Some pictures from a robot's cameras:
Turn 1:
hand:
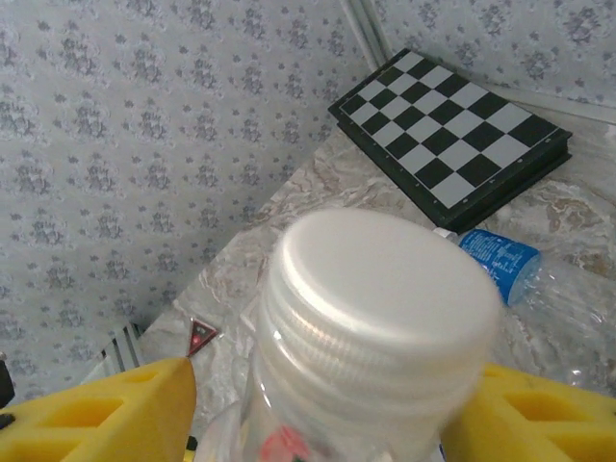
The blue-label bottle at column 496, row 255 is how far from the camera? 382 millimeters
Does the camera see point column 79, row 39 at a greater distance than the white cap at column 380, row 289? yes
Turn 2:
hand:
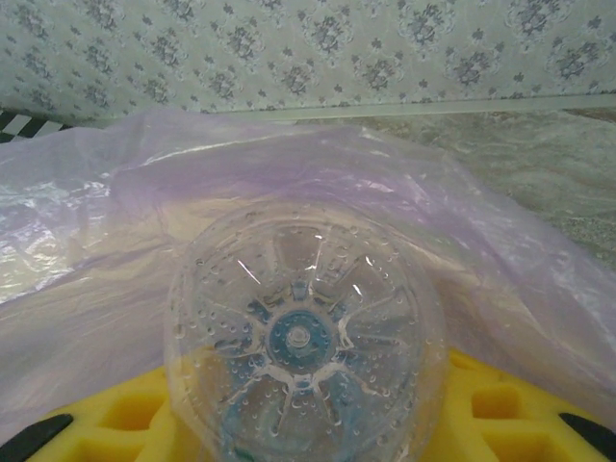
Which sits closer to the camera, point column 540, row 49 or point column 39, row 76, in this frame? point column 540, row 49
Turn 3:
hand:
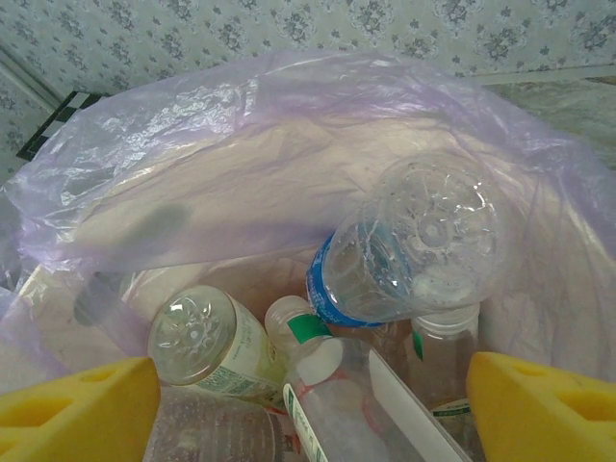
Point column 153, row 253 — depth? 215 millimeters
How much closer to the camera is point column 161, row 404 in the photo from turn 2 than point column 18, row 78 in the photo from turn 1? 405 millimeters
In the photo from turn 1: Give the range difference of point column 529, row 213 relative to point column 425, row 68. -168 millimeters
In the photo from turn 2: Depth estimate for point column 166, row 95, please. 596 millimeters
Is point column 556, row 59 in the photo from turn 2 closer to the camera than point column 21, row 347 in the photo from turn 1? yes
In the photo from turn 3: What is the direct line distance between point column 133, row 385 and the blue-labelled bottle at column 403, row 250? 117 millimeters
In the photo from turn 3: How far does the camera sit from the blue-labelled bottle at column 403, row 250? 164 millimeters
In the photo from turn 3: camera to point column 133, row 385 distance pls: 82 millimeters
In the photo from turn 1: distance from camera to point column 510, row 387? 71 millimeters
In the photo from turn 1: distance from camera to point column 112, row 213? 615 millimeters
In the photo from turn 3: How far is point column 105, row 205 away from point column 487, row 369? 173 millimeters
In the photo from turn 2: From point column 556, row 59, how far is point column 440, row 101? 138 millimeters
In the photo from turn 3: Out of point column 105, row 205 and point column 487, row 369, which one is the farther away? point column 105, row 205
